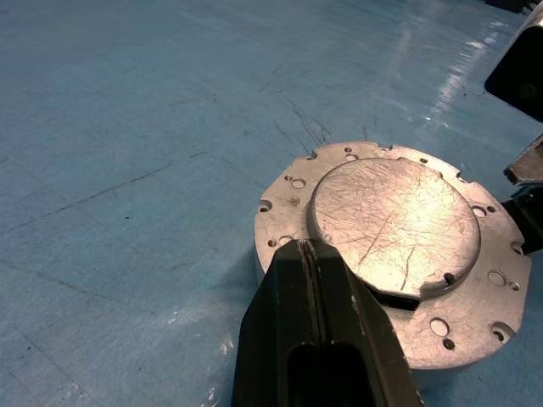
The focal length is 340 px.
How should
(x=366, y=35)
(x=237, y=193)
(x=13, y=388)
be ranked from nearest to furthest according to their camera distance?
1. (x=13, y=388)
2. (x=237, y=193)
3. (x=366, y=35)

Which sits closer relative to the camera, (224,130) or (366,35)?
(224,130)

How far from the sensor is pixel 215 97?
22.4 cm

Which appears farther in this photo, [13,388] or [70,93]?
[70,93]

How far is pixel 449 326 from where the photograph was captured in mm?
92

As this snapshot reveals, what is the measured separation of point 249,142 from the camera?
199mm

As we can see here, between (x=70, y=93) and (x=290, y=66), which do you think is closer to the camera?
(x=70, y=93)

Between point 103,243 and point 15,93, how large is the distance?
12.8cm

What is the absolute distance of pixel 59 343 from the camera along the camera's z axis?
0.107m

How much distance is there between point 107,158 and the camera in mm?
168

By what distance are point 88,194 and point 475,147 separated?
25.4 centimetres

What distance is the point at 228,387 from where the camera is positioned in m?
0.107

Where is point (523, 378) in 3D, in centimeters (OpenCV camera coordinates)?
(9.6, 6.6, 12.8)

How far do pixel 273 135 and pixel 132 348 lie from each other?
0.143 meters

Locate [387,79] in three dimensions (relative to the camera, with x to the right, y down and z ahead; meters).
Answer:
(0.104, -0.118, 0.302)

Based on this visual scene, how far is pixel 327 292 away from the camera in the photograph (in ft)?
0.234

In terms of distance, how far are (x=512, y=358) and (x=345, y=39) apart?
33.0 cm

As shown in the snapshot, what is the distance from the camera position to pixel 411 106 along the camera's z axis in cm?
27.2

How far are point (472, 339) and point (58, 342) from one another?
4.93 inches

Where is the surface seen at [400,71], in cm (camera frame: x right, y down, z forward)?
(12.4, -13.3, 32.1)

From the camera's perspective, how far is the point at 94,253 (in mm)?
131

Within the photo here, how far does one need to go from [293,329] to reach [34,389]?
3.45 inches

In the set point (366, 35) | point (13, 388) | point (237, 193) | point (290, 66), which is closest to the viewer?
point (13, 388)
